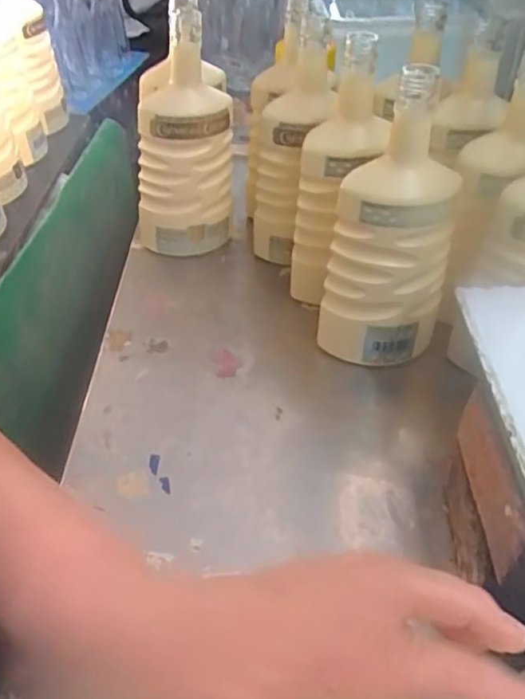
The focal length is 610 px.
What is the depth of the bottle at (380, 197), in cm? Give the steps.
Opposite edges: (418, 65), (365, 366)
Actual size: about 26.1 cm
Size in the image = sqrt((418 - 365)^2 + (366 - 65)^2) = 306 px
Depth = focal length * actual size / size in the image = 610 * 26.1 / 306 = 52.0 cm
